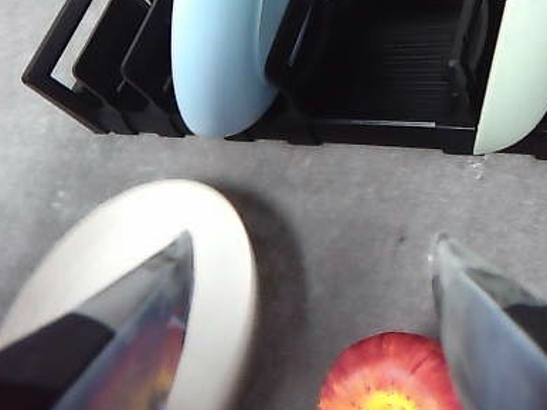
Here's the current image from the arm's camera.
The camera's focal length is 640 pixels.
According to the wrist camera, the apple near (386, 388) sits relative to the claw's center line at 11.3 centimetres down.
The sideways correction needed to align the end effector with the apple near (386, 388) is 2.8 centimetres to the right.
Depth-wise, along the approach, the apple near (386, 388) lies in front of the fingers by 8.2 centimetres.
